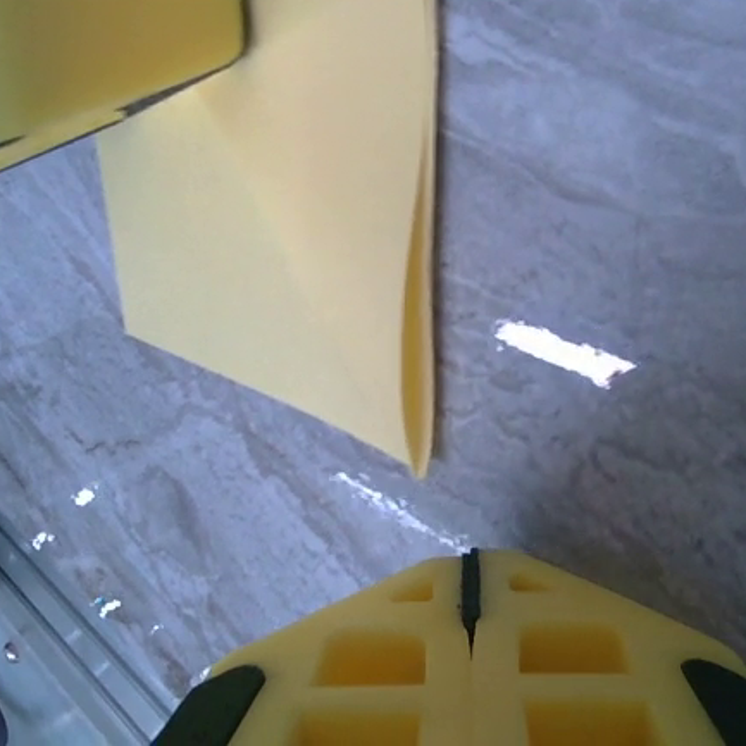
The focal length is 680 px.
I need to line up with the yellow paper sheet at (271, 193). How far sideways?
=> About 32 millimetres to the left, I think.
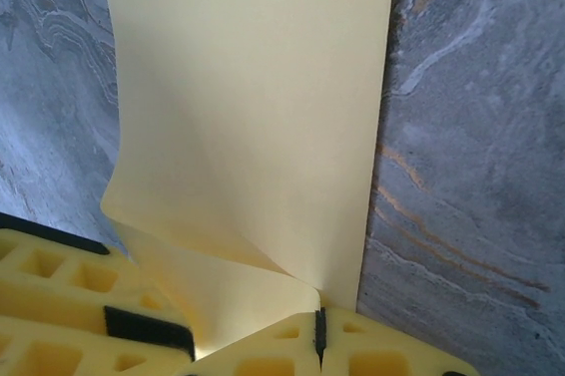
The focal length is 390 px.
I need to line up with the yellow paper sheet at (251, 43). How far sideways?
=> About 16 millimetres to the left, I think.
